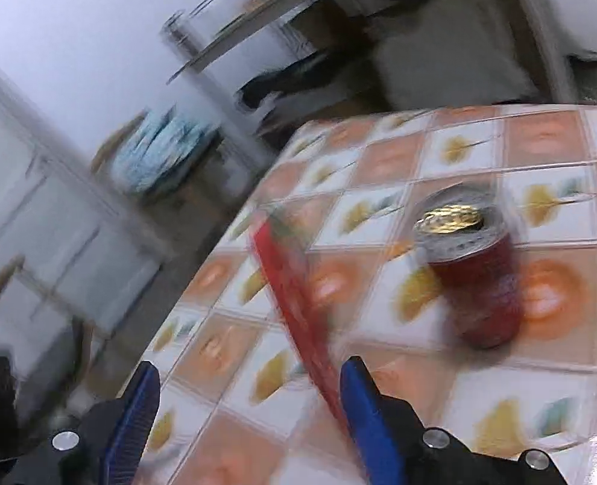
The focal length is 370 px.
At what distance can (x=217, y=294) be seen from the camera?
451 mm

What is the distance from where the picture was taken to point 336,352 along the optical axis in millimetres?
291

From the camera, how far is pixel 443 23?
1079mm

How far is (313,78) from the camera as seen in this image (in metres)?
1.188

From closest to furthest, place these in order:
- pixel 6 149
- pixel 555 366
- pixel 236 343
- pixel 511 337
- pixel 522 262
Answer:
pixel 555 366
pixel 511 337
pixel 522 262
pixel 236 343
pixel 6 149

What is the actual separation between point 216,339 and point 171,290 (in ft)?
4.801

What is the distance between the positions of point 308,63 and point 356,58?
178 mm

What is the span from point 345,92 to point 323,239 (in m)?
0.923

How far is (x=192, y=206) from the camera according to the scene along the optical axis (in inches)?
58.28

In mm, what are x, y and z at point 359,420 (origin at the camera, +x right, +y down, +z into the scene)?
(18, 47, 91)

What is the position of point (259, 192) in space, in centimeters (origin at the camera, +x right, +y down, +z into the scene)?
(-6.2, -8.2, 60.2)

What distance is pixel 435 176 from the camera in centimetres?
37.2

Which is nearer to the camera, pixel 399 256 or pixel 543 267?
pixel 543 267

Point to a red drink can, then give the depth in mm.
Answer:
(480, 282), 180 mm

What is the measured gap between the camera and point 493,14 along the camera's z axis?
99.8cm

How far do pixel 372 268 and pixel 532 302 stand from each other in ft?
0.500

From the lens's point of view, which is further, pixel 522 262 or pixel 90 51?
pixel 90 51

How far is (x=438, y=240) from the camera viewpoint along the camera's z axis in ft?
0.601
